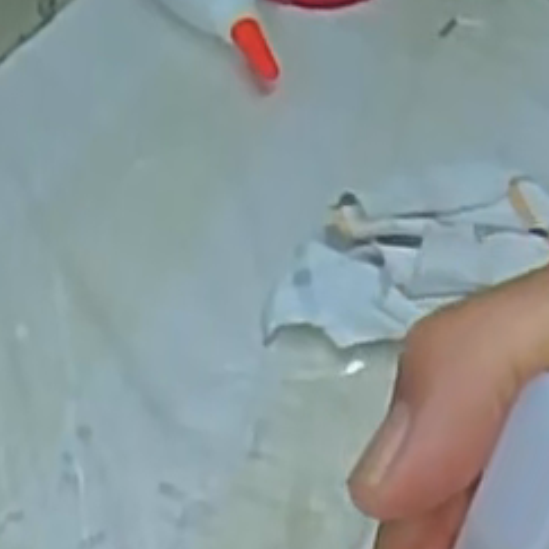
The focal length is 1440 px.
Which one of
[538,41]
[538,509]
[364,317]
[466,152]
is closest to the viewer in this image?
[538,509]

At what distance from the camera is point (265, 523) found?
1.221 feet

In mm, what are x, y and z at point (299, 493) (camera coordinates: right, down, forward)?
(7, 58, 379)

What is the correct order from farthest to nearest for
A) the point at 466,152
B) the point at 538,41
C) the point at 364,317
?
1. the point at 538,41
2. the point at 466,152
3. the point at 364,317

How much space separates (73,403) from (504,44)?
0.223m

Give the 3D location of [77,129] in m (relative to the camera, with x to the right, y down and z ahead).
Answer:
(-0.067, -0.050, 0.494)

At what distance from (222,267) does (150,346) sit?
3.8 centimetres

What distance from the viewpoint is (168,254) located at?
1.474 feet

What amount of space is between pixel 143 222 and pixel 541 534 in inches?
11.93

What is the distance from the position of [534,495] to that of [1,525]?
9.00 inches

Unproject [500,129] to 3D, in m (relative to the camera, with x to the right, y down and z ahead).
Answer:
(0.075, -0.048, 0.478)

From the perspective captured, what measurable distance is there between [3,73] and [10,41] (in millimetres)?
18

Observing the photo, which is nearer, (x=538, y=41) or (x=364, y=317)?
(x=364, y=317)

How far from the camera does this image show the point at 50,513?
0.373 m

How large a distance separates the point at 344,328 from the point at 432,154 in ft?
0.275

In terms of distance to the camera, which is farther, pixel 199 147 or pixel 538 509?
pixel 199 147

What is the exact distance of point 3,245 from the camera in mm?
454

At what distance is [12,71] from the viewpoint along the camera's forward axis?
1.711ft

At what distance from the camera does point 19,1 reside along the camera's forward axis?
0.533 m

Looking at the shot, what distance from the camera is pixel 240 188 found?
18.41 inches

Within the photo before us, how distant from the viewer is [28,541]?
367mm

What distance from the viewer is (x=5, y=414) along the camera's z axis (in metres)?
0.401

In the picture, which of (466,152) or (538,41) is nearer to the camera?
(466,152)
